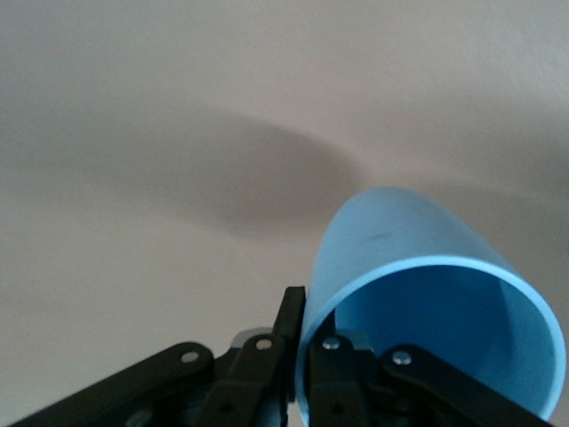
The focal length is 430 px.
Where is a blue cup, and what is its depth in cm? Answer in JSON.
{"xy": [432, 309], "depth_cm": 19.3}
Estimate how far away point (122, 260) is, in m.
0.294
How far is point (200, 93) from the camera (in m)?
0.260
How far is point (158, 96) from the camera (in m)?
0.260
